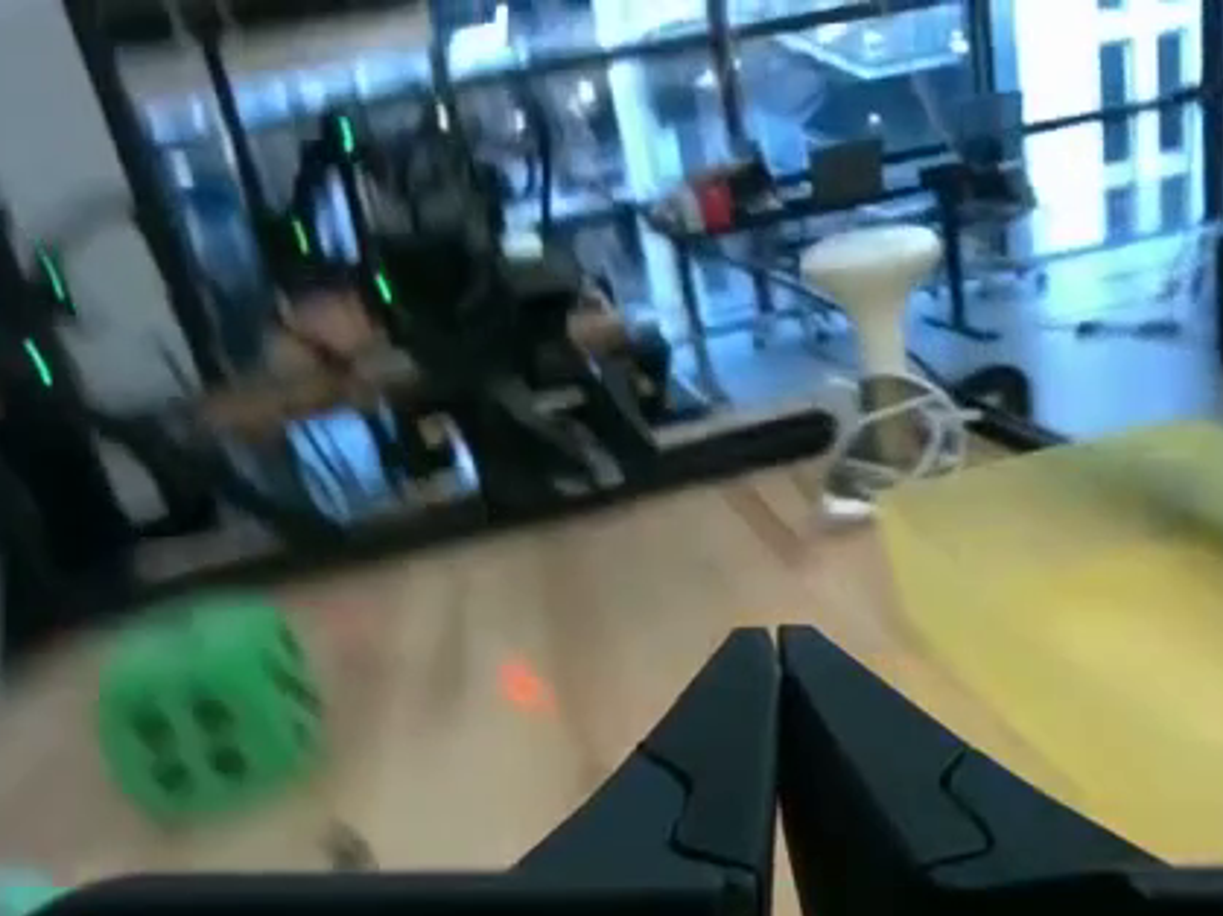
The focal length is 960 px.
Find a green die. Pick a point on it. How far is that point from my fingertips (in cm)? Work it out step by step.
Where the fingertips would meet: pixel (796, 684), depth ≈ 10.9 cm
Green die: pixel (211, 727), depth ≈ 43.1 cm
Forward = object depth - fingertip depth = 43.1 - 10.9 = 32.2 cm
Right of the fingertips ≈ -23.4 cm
Down from the fingertips ≈ 7.5 cm
Total distance = sqrt(forward^2 + right^2 + down^2) = sqrt(32.2^2 + (-23.4)^2 + 7.5^2) = 40.5 cm
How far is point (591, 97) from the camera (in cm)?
395.3
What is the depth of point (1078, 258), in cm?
460.4
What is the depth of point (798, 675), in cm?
9.1
